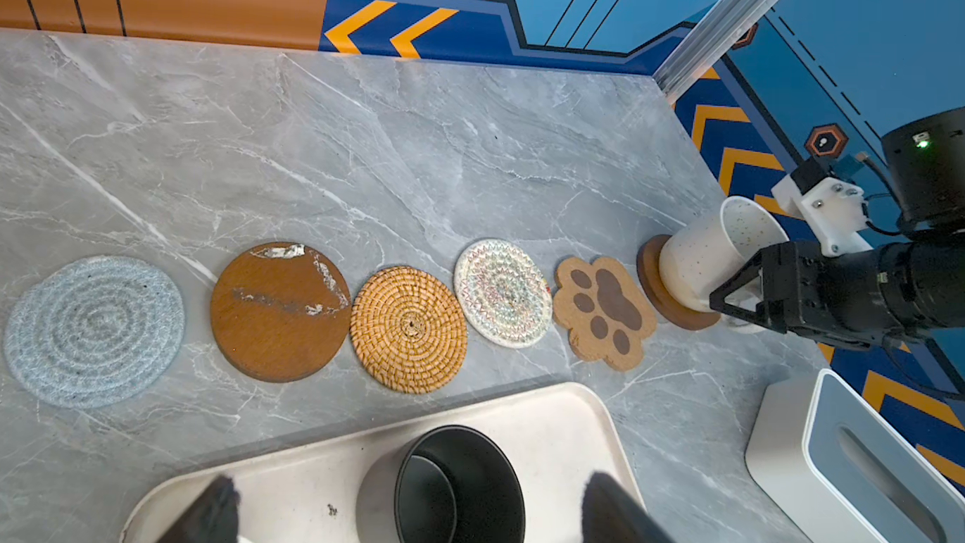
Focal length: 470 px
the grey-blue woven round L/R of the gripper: Left
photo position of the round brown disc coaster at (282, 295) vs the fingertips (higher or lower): Higher
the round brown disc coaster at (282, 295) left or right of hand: Left
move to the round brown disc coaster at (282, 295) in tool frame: Left 4.0 inches, down 5.0 inches, forward 10.3 inches
